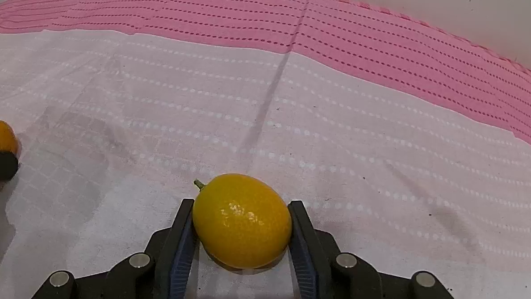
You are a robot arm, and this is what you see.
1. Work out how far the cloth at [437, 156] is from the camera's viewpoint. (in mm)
approximately 145 mm
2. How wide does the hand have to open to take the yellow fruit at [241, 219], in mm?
approximately 35 mm
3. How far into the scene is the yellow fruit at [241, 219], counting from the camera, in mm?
approximately 95 mm
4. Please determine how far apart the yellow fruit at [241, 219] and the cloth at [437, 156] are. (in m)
approximately 0.137 m
